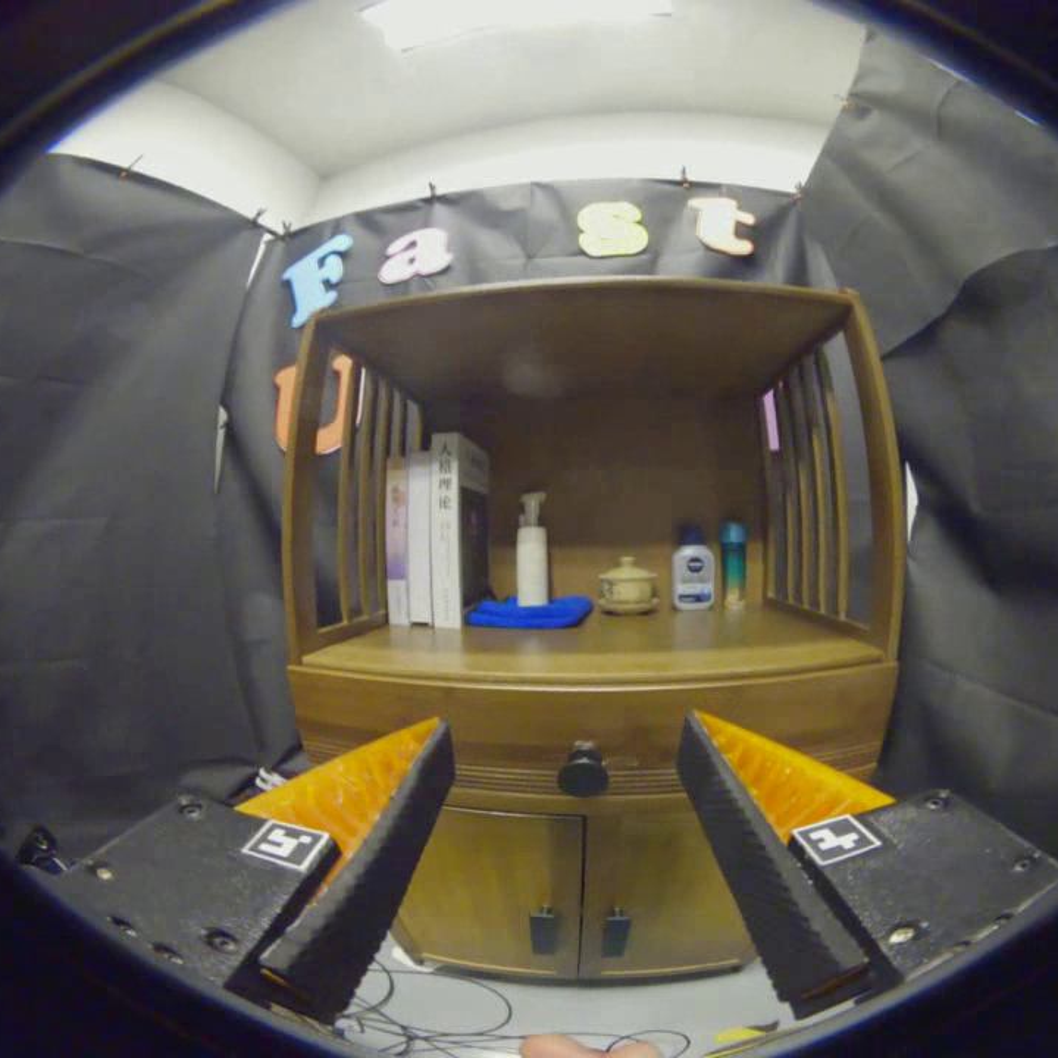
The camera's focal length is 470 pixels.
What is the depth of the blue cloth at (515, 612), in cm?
59.6
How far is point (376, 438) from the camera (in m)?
0.56
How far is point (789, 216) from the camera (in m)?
1.05
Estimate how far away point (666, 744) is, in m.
0.34
